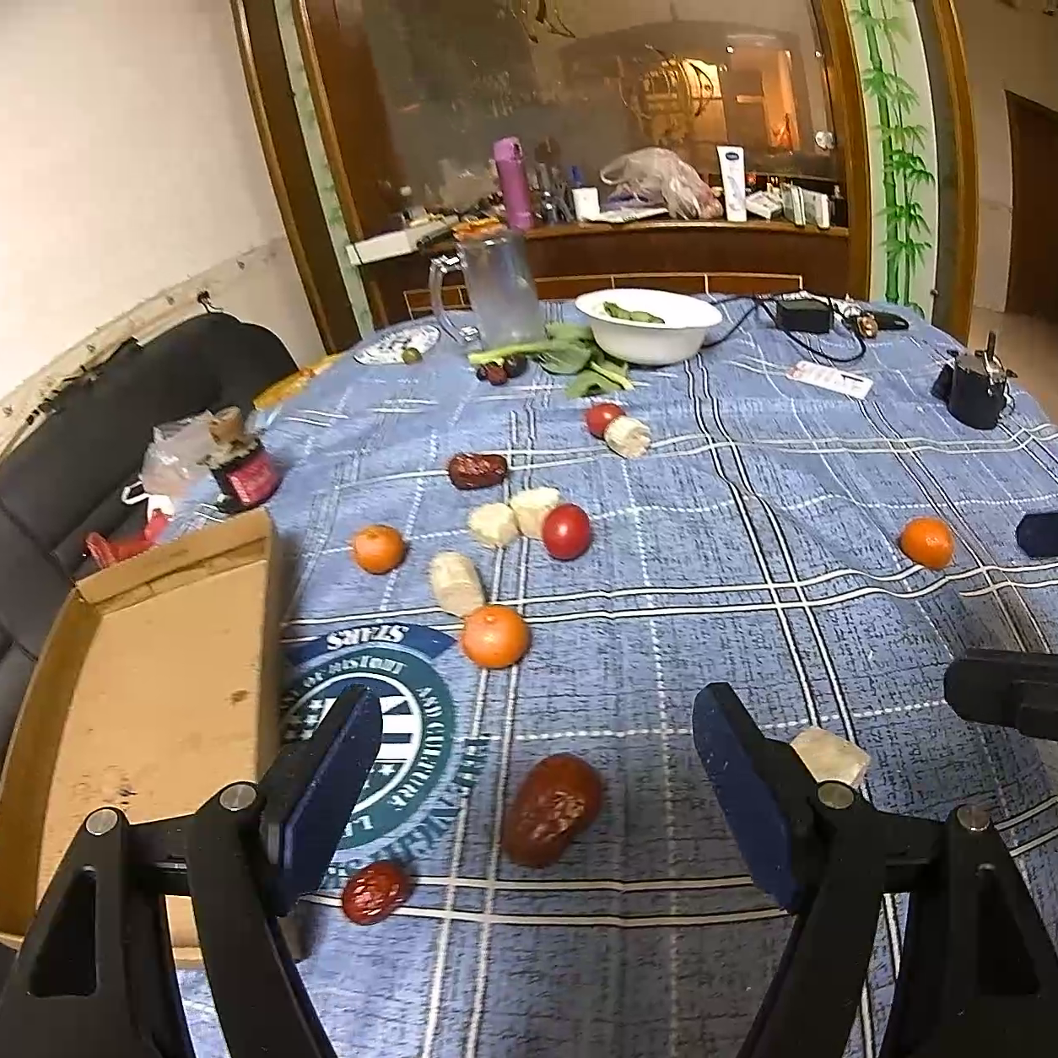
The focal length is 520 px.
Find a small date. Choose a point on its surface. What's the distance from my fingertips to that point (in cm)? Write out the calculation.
Where the fingertips would meet: at (535, 688), depth ≈ 13.1 cm
Small date: at (470, 470), depth ≈ 36.8 cm
Forward = object depth - fingertip depth = 36.8 - 13.1 = 23.7 cm
Right of the fingertips ≈ -4.7 cm
Down from the fingertips ≈ -9.4 cm
Straight-line distance = √(forward² + right² + down²) = √(23.7² + (-4.7)² + (-9.4)²) = 25.9 cm
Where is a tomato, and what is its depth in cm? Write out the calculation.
Pixel: (569, 523)
Edges: (566, 504), (566, 559)
Size in pixels = 559 - 504 = 55 px
Physical size ≈ 3.2 cm
Depth = focal length × physical size / size in pixels = 520 × 3.2 / 55 = 30.3 cm
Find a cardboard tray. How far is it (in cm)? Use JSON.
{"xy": [151, 699], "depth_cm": 25.5}
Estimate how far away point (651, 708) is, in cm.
22.2
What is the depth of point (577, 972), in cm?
13.8
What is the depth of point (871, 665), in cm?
21.2
